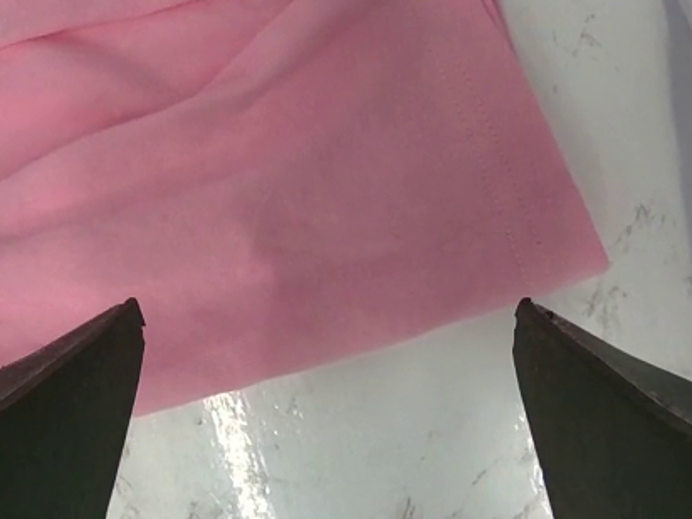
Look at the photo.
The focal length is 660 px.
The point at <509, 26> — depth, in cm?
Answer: I'd estimate 19.5 cm.
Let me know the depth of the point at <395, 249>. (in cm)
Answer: I'd say 20.4 cm.
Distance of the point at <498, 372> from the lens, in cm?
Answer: About 20.3 cm.
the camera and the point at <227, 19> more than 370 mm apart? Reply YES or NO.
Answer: NO.
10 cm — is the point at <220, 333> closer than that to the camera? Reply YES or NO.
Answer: NO.
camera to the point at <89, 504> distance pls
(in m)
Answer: About 0.118 m.
